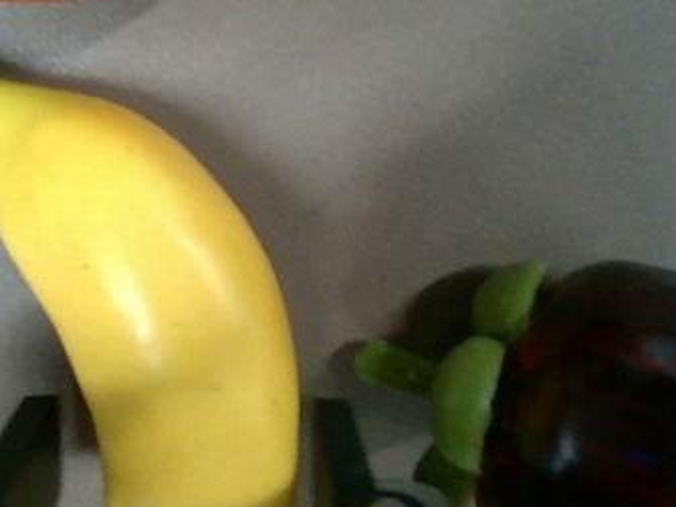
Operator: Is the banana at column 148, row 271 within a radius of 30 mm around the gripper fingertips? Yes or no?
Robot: no
